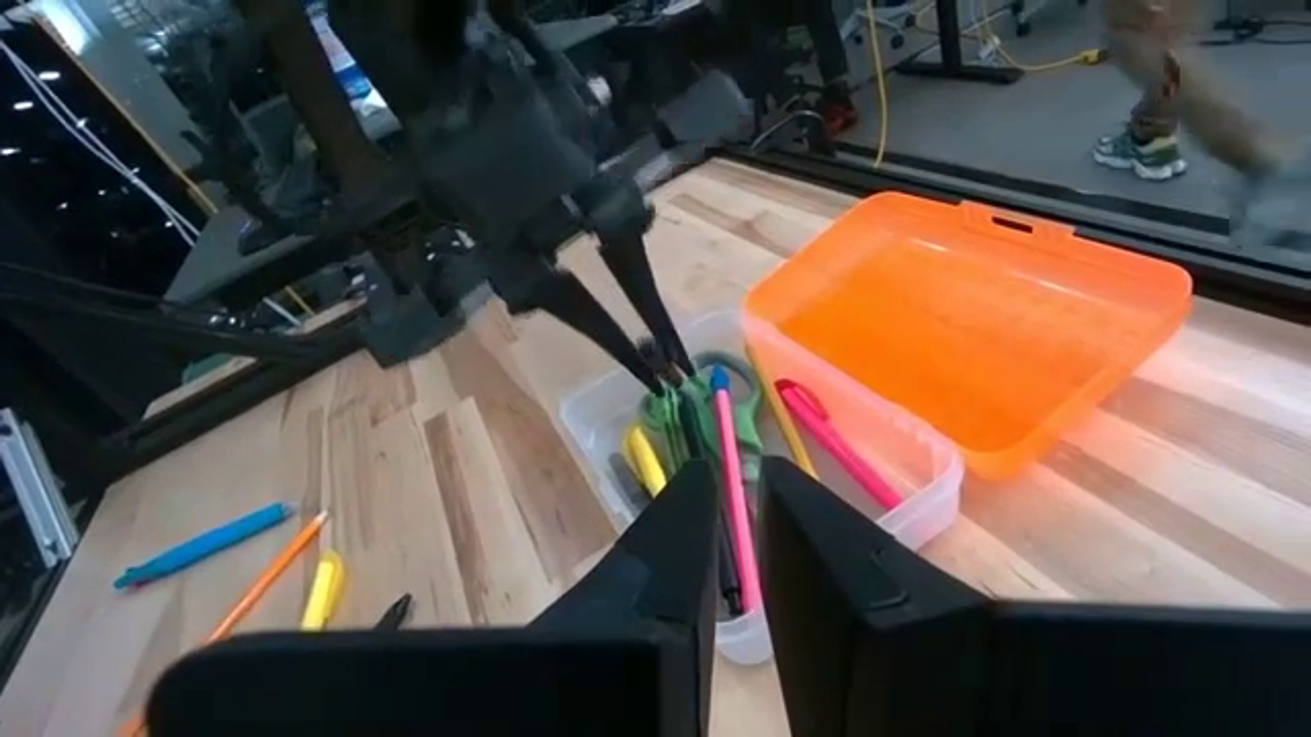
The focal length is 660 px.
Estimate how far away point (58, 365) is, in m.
0.627
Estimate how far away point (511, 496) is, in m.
0.417
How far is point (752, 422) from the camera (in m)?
0.373
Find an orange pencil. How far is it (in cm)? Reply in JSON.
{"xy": [242, 607], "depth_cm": 41.7}
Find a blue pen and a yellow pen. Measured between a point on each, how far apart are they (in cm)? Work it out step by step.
Blue pen: pixel (242, 529), depth ≈ 48.2 cm
Yellow pen: pixel (640, 453), depth ≈ 37.6 cm
Difference across the image ≈ 30.4 cm
Depth difference = 48.2 − 37.6 = 10.6 cm
Total distance = √(difference across the image² + depth difference²) = √(30.4² + 10.6²) = 32.2 cm
